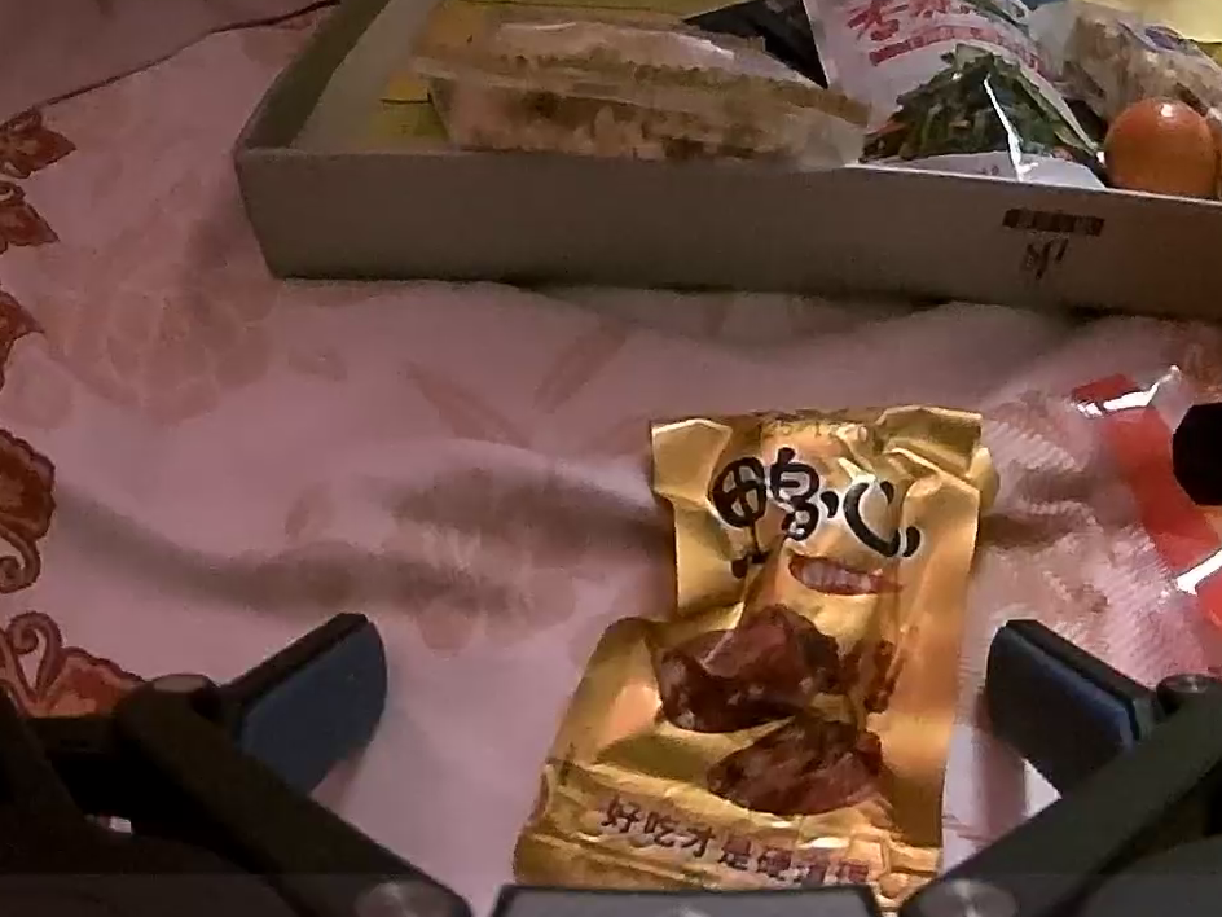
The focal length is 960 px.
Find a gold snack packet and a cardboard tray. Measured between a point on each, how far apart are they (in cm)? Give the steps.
Gold snack packet: at (769, 732), depth ≈ 14.5 cm
Cardboard tray: at (338, 206), depth ≈ 20.4 cm
Offset across the image ≈ 13.3 cm
Depth offset = 20.4 - 14.5 = 5.9 cm
Total distance = sqrt(offset across the image^2 + depth offset^2) = sqrt(13.3^2 + 5.9^2) = 14.5 cm
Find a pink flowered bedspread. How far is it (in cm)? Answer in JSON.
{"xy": [29, 428], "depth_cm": 16.4}
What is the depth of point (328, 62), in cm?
24.5
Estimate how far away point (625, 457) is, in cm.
18.1
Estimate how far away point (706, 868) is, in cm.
13.1
